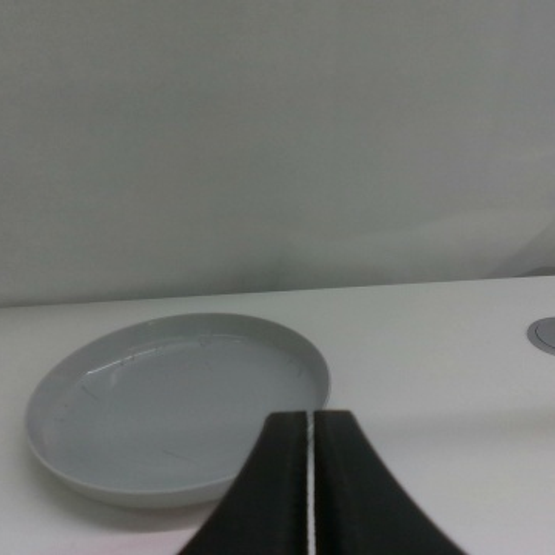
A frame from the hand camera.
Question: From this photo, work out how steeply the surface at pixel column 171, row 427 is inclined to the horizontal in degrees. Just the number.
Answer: 2

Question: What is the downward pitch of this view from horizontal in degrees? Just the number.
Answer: 23

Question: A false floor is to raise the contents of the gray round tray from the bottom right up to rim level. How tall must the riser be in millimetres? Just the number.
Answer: 14

